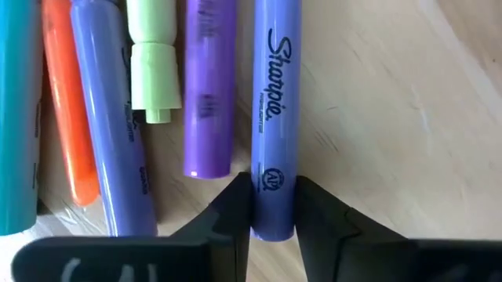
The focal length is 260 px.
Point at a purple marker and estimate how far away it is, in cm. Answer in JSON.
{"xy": [96, 16], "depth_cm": 9.0}
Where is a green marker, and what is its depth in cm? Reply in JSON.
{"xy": [150, 12], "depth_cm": 8.8}
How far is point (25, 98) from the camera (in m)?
0.099
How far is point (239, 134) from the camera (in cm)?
10.6
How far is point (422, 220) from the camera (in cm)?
10.7
